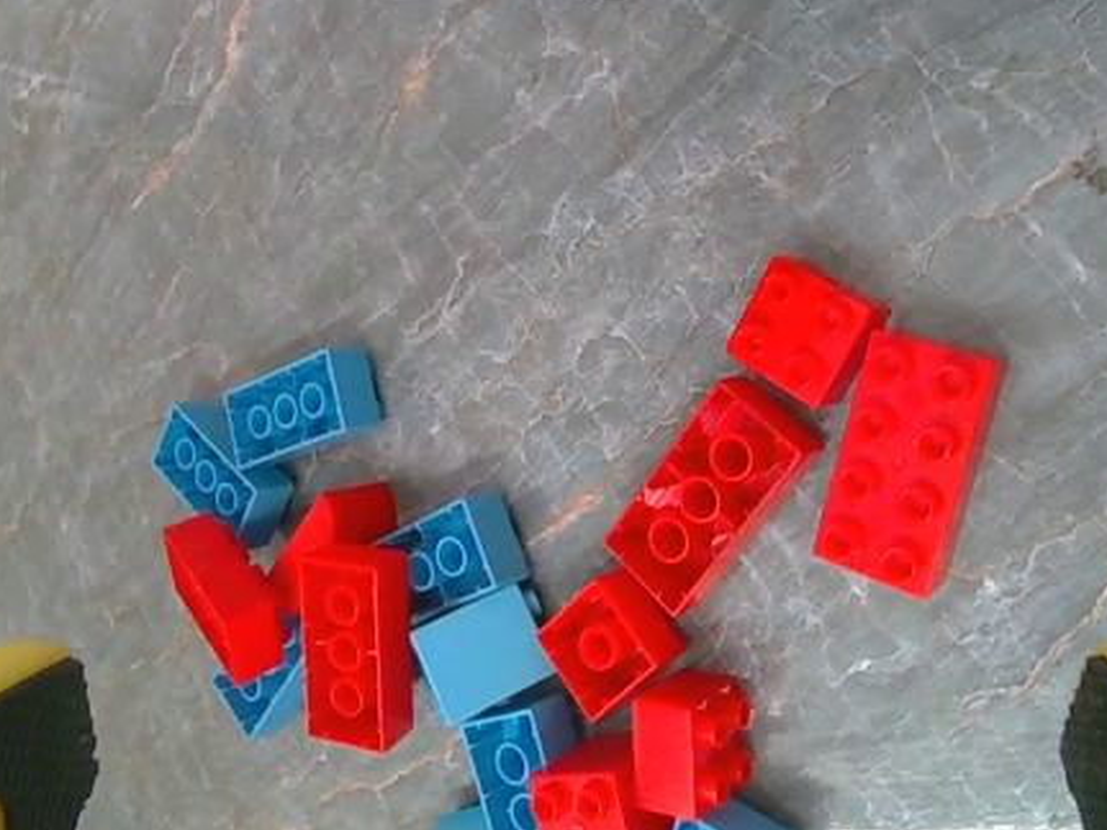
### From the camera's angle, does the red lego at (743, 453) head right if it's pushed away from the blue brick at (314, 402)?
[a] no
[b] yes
b

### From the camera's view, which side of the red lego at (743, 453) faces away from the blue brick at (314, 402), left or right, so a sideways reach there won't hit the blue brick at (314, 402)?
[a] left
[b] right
b

